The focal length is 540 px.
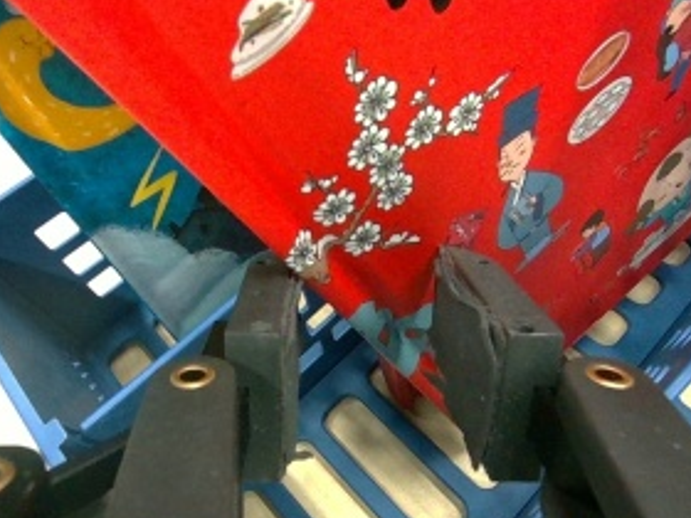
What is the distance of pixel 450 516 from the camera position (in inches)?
7.12

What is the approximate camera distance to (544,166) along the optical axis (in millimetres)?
109

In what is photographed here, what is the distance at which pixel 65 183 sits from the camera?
142 millimetres

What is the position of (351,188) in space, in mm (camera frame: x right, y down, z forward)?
(1, -11, 83)

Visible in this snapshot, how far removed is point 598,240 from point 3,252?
0.187 m

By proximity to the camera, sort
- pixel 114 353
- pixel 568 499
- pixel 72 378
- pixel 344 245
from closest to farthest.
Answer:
pixel 568 499
pixel 344 245
pixel 72 378
pixel 114 353

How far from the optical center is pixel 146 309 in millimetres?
231

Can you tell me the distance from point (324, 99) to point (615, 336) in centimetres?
18.0

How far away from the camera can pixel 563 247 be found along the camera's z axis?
0.154m

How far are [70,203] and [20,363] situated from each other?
0.045m

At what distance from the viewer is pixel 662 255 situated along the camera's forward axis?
201 mm

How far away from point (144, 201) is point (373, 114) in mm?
106

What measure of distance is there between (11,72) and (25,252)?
76mm

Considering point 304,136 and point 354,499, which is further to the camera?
point 354,499

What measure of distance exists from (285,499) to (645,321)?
0.149m

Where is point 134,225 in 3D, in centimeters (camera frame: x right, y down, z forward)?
(-6.5, -1.0, 16.3)

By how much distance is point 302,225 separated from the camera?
8.2 centimetres

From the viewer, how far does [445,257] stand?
0.323 feet

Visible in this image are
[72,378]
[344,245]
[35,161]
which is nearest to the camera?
[344,245]

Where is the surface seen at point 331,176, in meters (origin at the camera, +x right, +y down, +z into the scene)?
(-0.002, -0.012, 0.080)

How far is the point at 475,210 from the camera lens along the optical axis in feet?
0.338

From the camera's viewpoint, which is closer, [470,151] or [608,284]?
[470,151]

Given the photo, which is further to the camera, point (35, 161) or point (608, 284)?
point (608, 284)
